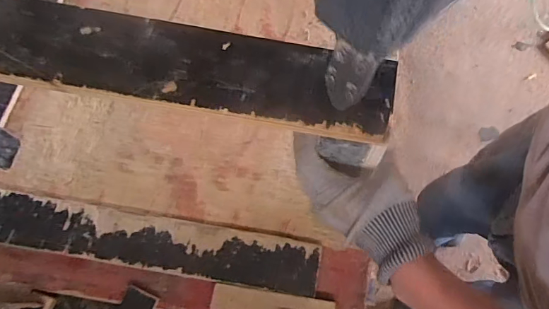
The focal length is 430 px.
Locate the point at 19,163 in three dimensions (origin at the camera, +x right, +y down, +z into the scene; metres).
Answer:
(-0.433, 0.016, 0.798)

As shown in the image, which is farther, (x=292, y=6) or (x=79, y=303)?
(x=292, y=6)

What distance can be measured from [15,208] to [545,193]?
2.526 feet

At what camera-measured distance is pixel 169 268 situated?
27.71 inches

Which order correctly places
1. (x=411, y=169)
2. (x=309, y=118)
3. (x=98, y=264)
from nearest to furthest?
1. (x=309, y=118)
2. (x=98, y=264)
3. (x=411, y=169)

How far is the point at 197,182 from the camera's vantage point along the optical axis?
2.506 ft

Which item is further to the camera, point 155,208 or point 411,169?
point 411,169

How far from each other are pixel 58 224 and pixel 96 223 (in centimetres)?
5.8

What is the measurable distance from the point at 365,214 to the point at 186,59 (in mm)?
213

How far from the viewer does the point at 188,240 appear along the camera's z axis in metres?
0.715

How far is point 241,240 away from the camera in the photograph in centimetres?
70.8

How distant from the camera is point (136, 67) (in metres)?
0.391

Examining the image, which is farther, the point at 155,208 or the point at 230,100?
the point at 155,208

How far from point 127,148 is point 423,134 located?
0.987 m

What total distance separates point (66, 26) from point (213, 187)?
1.297ft

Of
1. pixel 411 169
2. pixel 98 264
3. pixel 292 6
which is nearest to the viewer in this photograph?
pixel 98 264

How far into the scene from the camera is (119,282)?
2.322ft

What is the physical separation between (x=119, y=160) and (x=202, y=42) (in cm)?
45.5

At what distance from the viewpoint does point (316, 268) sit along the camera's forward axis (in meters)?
0.684

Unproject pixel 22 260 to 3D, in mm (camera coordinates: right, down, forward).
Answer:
(-392, 167, 732)

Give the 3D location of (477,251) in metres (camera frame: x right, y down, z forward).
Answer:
(0.622, 0.296, 1.248)

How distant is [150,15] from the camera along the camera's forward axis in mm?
906

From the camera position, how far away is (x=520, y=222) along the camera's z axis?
1.411 ft
